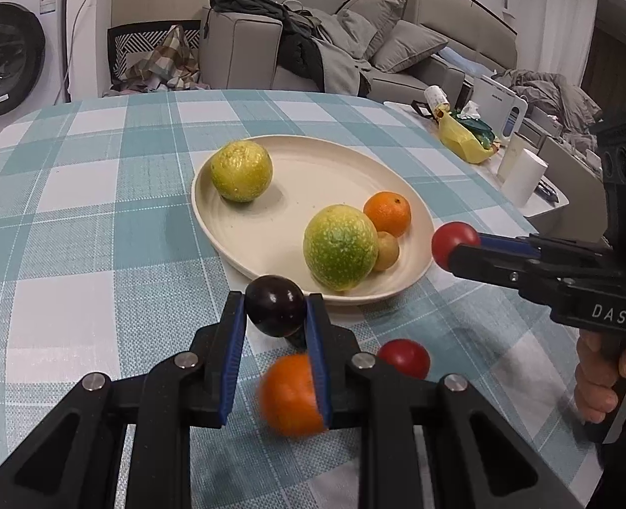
**Question:** How far is the spot at pixel x=124, y=253 to the spot at pixel x=292, y=16, in millimeters? Tell me briefly.
**Answer:** Straight line: 1664 millimeters.

**Question:** Need the farther of the spot at pixel x=124, y=253 and the spot at pixel x=451, y=50 from the camera. Tell me briefly.
**Answer:** Farther: the spot at pixel x=451, y=50

**Question:** Of the spot at pixel x=140, y=393 and the spot at pixel x=292, y=16, which has the smaller depth? Tell me briefly.
**Answer:** the spot at pixel x=140, y=393

**Question:** Please report the distance between the lens and the spot at pixel x=337, y=9. In millimeters, please. Tell me briefly.
**Answer:** About 1953 millimeters.

**Question:** Which has more distance from the camera: the spot at pixel x=201, y=152 or the spot at pixel x=229, y=77? Tell me briefly.
**Answer:** The spot at pixel x=229, y=77, I'd say.

